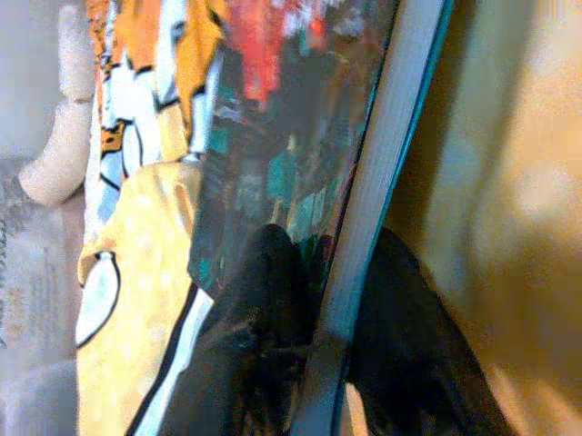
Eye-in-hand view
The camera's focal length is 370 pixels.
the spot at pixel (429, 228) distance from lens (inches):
3.5
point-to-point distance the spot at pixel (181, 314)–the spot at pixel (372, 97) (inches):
6.9
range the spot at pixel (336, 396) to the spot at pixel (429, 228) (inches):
1.7
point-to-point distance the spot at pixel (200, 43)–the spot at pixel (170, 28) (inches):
2.4
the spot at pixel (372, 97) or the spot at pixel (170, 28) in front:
spot at pixel (372, 97)
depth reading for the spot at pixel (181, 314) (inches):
8.1
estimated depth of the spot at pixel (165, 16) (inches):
11.1
